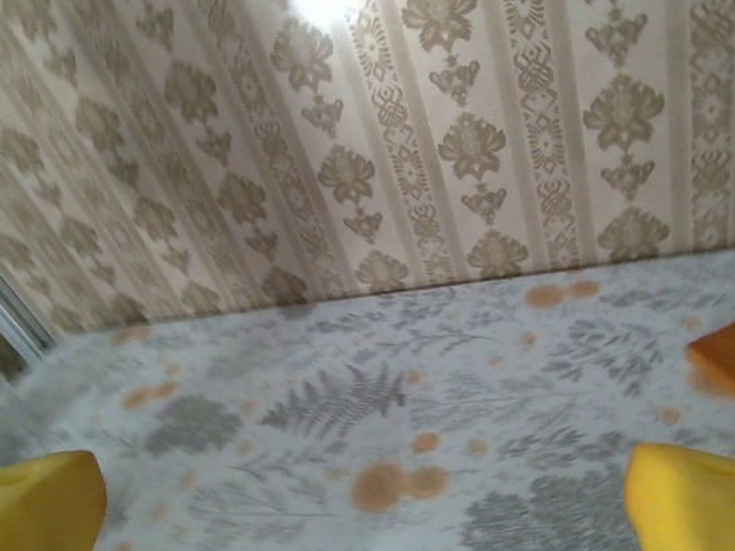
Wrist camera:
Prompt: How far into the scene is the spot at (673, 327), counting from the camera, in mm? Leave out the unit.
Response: 469

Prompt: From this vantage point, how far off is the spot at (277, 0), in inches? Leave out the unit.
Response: 19.6

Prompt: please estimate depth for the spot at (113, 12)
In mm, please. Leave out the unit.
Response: 540

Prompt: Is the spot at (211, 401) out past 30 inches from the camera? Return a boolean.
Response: False

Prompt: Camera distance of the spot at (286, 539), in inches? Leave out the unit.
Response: 16.4

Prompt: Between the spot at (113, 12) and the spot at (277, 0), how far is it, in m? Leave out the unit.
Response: 0.186

